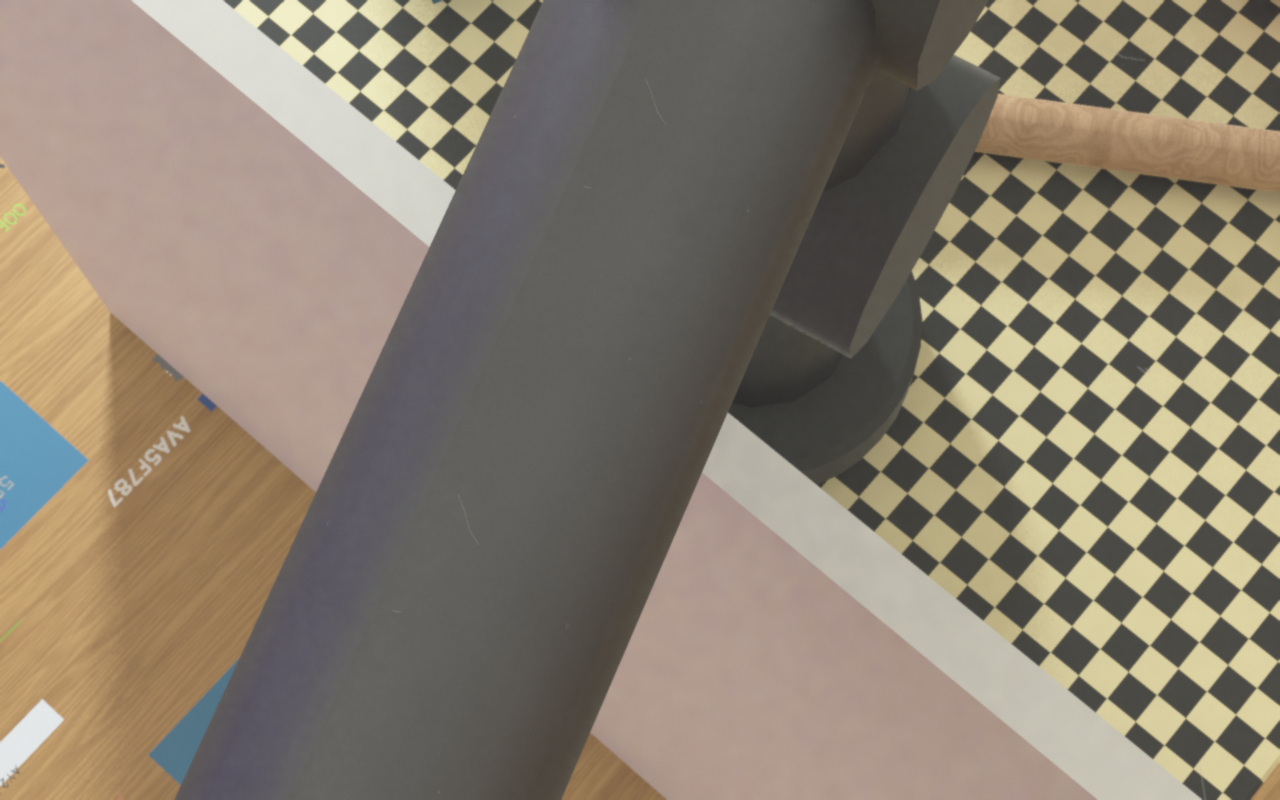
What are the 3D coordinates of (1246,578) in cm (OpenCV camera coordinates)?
(24.1, 7.1, 83.2)

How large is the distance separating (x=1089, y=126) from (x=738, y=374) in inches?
17.48

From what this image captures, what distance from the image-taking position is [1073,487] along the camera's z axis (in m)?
0.845

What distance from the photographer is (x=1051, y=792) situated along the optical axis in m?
0.648

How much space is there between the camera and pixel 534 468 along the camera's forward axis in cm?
43.2

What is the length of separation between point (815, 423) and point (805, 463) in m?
0.016

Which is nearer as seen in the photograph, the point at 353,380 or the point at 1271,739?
the point at 1271,739

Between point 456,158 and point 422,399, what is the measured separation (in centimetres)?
46.6

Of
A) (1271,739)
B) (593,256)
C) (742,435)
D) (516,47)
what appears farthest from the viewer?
(516,47)

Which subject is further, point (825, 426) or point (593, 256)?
point (825, 426)

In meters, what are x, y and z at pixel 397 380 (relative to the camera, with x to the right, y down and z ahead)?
(-0.052, -0.004, 0.447)

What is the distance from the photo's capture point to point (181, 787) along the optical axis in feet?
1.452

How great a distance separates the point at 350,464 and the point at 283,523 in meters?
1.063

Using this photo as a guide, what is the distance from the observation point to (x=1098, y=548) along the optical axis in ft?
2.745

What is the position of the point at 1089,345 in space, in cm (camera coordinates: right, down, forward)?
(18.5, -2.2, 86.4)

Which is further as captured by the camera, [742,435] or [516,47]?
[516,47]

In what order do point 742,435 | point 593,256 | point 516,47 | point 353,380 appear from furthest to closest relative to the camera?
point 353,380 → point 516,47 → point 742,435 → point 593,256

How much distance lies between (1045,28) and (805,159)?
1.578 feet

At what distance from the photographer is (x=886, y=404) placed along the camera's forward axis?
0.821m

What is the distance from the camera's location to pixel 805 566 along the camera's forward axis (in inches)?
25.48

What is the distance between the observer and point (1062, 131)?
868 mm

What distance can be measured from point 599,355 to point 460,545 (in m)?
0.049

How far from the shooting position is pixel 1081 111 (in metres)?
0.871
